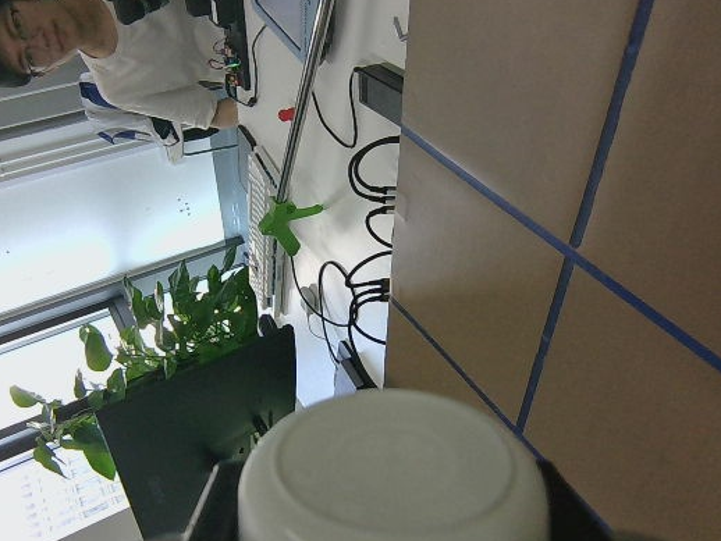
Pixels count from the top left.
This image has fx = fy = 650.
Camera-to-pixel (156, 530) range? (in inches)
45.6 in
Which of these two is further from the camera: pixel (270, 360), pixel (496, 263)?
pixel (270, 360)
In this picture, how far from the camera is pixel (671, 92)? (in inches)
15.8 in
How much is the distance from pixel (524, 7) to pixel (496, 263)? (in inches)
9.1 in
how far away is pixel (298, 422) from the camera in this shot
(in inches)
6.0 in
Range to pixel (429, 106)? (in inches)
24.4 in
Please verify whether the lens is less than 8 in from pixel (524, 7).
no
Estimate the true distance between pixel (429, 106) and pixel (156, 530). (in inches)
36.7 in
